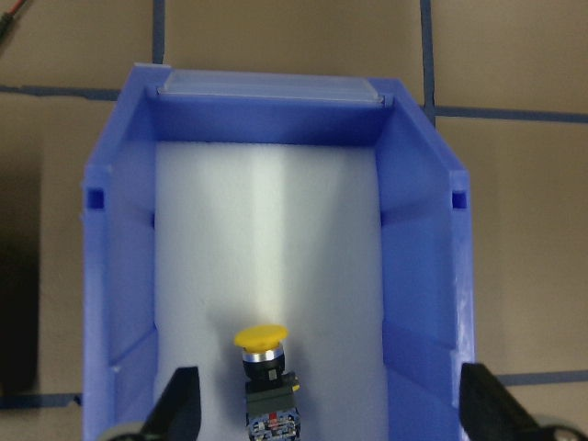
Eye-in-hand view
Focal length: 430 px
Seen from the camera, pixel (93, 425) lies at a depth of 20 cm.
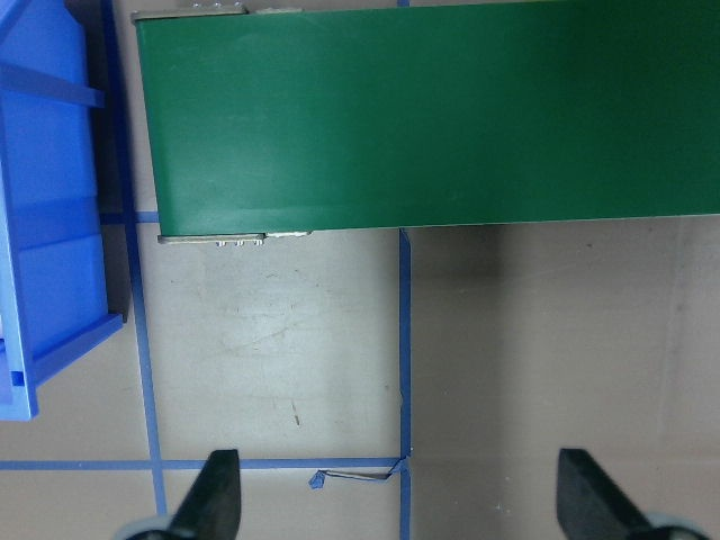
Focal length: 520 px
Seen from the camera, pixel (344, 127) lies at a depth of 37 cm.
